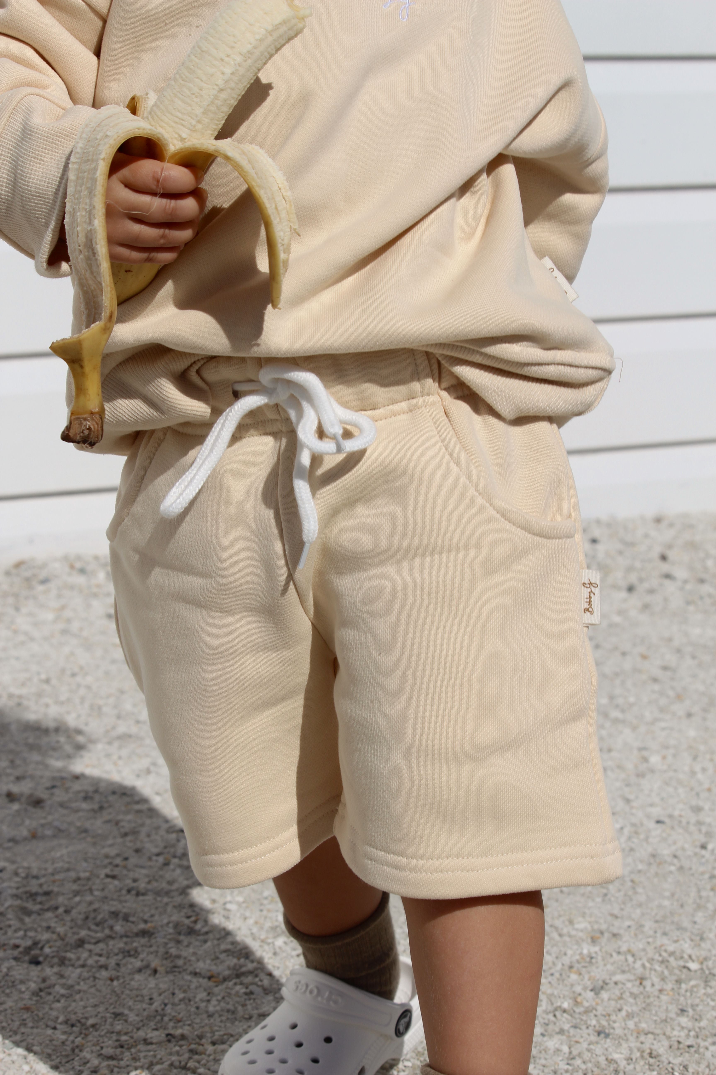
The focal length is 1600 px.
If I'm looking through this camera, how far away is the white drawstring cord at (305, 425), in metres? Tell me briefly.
Close to 0.757 m.
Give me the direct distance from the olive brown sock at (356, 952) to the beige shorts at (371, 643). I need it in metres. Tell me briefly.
Roughly 0.291 m in a straight line.
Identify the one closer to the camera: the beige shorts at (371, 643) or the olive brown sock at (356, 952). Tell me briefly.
The beige shorts is closest.
